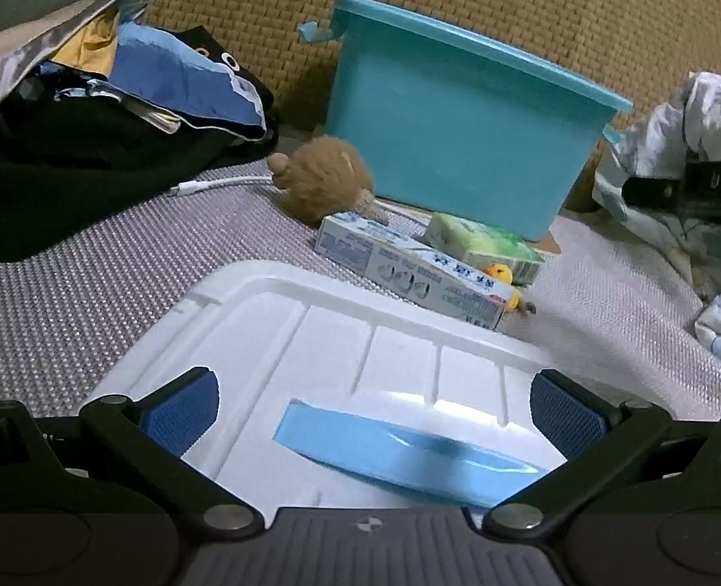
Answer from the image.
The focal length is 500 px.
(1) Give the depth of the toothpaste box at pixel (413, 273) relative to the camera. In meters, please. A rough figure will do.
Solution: 0.29 m.
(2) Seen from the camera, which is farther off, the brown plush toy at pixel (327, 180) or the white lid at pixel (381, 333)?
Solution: The brown plush toy.
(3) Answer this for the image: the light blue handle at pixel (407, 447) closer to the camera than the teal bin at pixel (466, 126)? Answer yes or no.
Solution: Yes.
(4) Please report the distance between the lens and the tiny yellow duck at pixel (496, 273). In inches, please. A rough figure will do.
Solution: 12 in.
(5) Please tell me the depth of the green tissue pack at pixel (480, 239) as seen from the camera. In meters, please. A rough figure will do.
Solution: 0.33 m.
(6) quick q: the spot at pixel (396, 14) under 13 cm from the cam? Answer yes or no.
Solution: No.
